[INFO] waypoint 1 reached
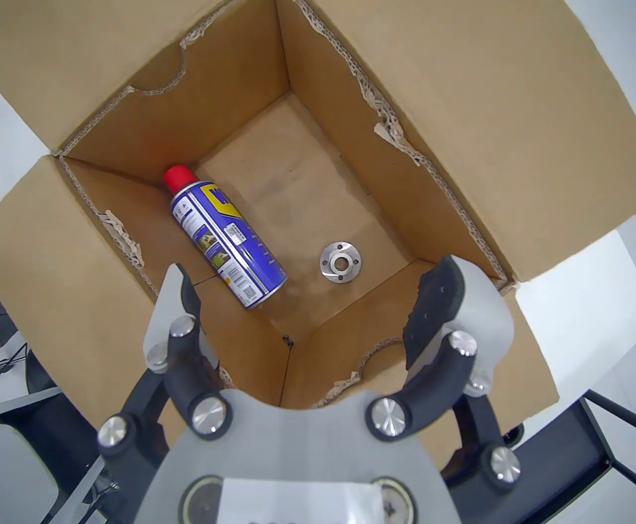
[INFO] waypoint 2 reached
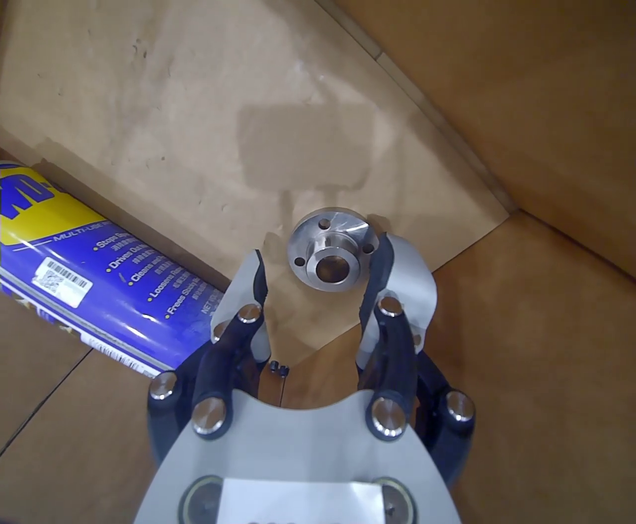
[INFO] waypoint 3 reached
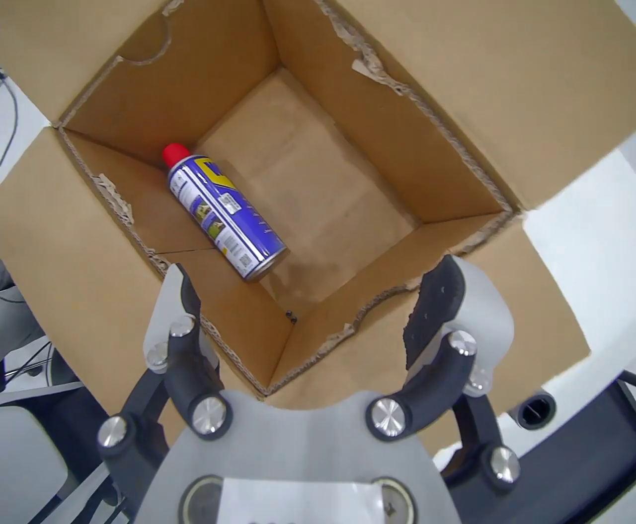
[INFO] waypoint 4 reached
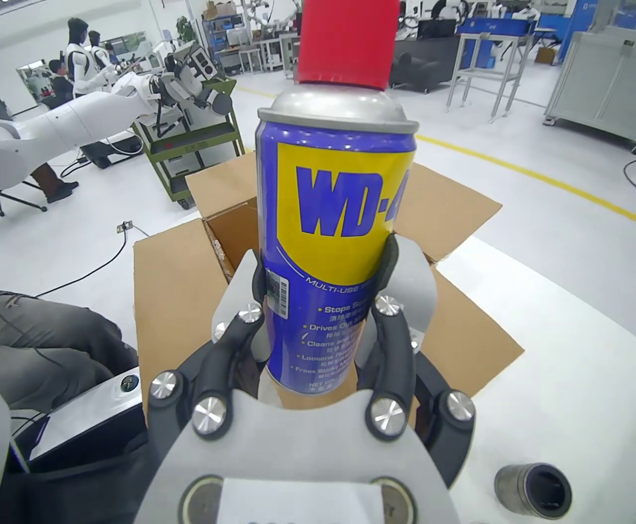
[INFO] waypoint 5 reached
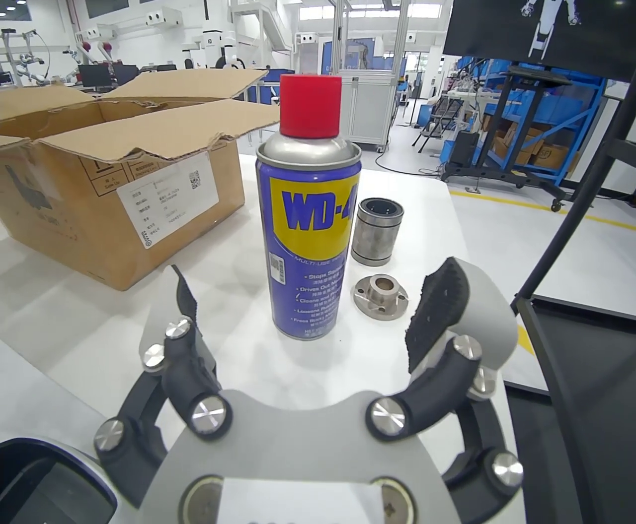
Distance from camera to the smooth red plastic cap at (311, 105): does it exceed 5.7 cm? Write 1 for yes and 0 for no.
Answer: 1
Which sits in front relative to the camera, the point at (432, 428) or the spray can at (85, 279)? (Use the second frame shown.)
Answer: point at (432, 428)
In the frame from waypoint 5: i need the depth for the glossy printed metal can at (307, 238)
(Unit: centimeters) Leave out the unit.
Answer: 14.6
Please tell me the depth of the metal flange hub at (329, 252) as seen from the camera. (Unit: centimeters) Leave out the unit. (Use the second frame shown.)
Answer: 13.3
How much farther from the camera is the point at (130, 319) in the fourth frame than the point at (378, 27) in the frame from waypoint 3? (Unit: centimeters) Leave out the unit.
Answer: 99.1
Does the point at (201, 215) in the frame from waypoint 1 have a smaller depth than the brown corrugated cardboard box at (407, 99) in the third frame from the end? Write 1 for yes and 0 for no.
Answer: 0
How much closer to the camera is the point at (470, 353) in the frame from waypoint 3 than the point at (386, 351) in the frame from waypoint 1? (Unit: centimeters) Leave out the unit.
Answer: 13.4
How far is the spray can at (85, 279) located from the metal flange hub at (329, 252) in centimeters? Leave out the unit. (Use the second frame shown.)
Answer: 12.4
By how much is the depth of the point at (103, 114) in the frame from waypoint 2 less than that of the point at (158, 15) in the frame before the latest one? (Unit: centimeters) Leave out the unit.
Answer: 406.5
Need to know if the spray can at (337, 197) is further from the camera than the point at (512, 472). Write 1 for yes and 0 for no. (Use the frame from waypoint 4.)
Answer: 0
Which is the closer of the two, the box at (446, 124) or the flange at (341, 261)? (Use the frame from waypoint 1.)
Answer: box
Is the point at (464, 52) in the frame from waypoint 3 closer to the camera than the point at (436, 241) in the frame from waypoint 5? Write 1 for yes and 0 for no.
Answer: 1
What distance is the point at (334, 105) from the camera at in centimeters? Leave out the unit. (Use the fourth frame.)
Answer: 7.3
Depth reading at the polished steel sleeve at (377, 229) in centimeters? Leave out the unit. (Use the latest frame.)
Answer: 26.6
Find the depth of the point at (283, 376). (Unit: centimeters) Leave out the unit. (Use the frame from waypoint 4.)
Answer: 13.6
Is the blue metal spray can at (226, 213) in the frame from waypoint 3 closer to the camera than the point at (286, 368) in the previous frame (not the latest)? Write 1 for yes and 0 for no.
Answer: 0
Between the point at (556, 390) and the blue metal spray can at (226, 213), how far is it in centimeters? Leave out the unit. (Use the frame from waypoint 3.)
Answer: 51.3
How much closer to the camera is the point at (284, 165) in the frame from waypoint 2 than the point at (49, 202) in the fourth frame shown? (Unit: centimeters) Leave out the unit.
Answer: 203.7
